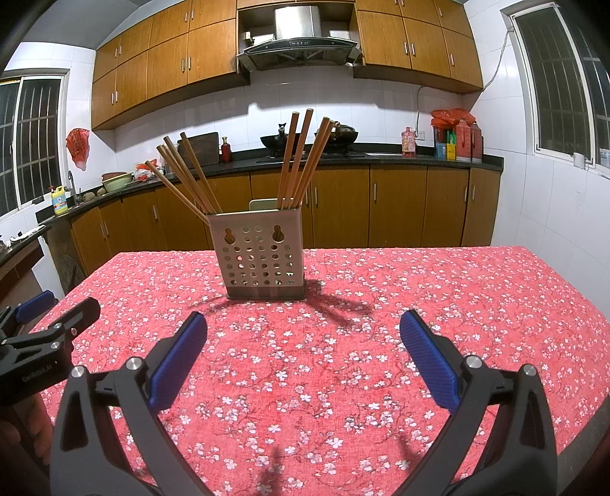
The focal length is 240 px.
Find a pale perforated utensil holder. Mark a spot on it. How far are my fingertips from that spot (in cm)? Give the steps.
Where the fingertips would meet: pixel (306, 313), depth ≈ 12.9 cm
Pale perforated utensil holder: pixel (259, 255), depth ≈ 32.9 cm
Forward = object depth − fingertip depth = 32.9 − 12.9 = 20.0 cm
Right of the fingertips ≈ -6.5 cm
Down from the fingertips ≈ -2.7 cm
Distance = √(forward² + right² + down²) = √(20.0² + (-6.5)² + (-2.7)²) = 21.2 cm
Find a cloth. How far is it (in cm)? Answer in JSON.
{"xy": [310, 396], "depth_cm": 20.2}
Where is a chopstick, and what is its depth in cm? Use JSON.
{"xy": [286, 202], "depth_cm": 29.2}
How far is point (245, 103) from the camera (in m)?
1.690
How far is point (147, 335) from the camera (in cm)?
27.5
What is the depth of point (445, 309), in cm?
30.1
